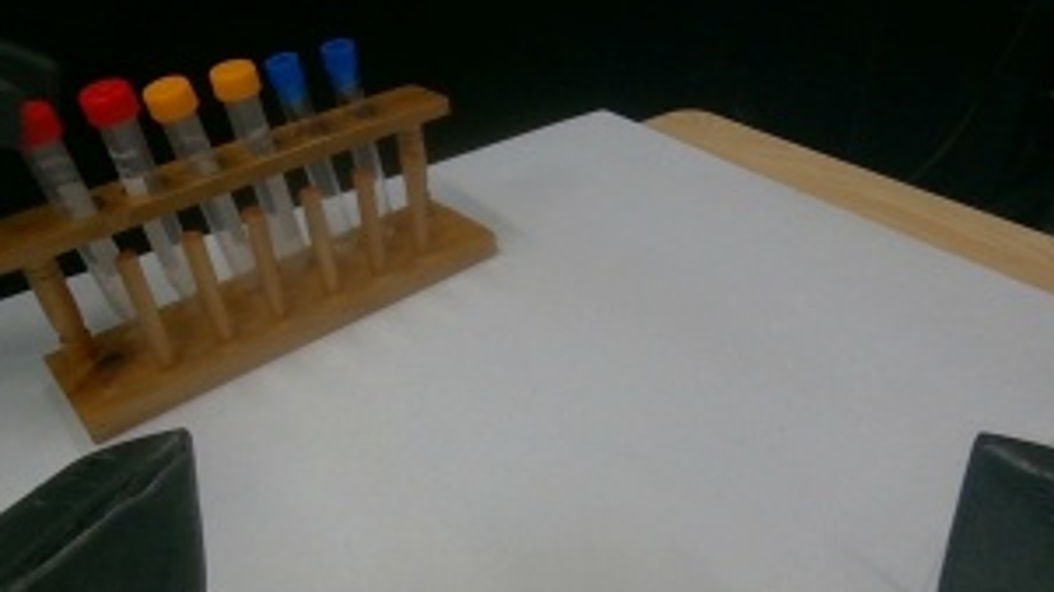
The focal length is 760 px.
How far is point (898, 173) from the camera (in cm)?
144.4
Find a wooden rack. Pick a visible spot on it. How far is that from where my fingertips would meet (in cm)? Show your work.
Where the fingertips would meet: at (552, 460), depth ≈ 11.2 cm
Wooden rack: at (134, 369), depth ≈ 36.7 cm
Ahead = object depth − fingertip depth = 36.7 − 11.2 = 25.5 cm
Right of the fingertips ≈ -18.1 cm
Down from the fingertips ≈ -2.9 cm
Total distance = √(ahead² + right² + down²) = √(25.5² + (-18.1)² + (-2.9)²) = 31.4 cm
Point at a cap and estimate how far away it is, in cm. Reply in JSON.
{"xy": [110, 99], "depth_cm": 31.7}
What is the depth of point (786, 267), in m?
0.42
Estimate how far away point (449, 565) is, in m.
0.28
